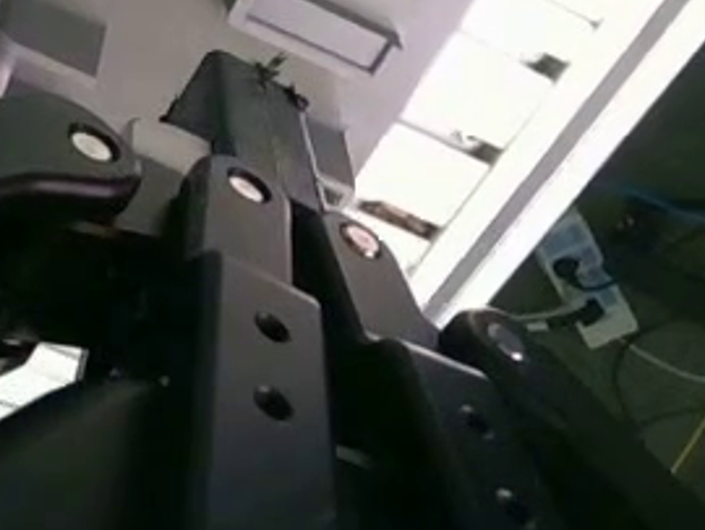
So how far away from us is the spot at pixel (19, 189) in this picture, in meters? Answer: 0.097
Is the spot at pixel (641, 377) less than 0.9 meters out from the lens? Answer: no
